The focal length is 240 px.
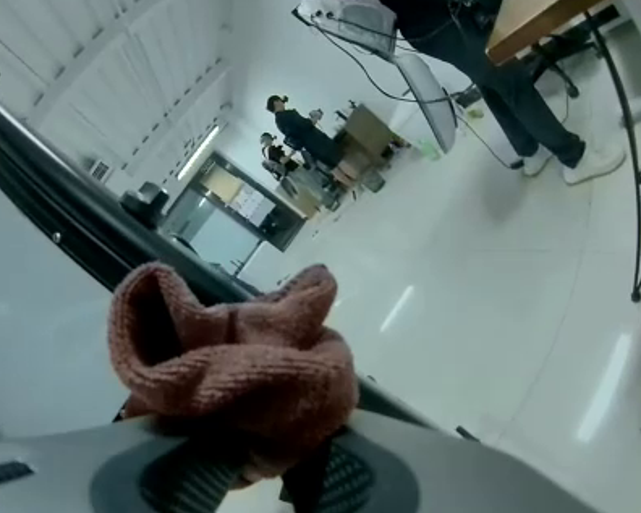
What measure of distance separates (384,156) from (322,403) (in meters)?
3.22

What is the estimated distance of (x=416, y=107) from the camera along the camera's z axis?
186.4 cm

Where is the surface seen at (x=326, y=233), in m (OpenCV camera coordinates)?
(0.077, -0.296, 3.235)

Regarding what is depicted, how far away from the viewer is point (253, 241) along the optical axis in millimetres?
4599

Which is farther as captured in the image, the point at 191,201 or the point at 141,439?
the point at 191,201

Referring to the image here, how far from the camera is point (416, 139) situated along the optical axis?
1987 mm

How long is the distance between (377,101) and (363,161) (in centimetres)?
70.0

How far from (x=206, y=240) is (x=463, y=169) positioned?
4.20 metres

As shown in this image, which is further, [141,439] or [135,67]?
[135,67]

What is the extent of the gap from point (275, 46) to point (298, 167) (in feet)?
5.75

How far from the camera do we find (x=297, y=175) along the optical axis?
12.352ft

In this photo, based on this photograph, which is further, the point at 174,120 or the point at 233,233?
the point at 233,233

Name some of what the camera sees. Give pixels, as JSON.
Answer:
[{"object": "brown cloth", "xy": [229, 355]}]

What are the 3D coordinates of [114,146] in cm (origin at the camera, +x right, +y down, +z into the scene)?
(-237.1, -140.2, 213.0)

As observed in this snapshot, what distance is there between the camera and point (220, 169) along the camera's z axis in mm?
4329

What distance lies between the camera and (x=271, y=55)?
8.602ft

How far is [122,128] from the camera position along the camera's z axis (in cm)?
208.3

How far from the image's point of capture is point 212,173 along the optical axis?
4292mm
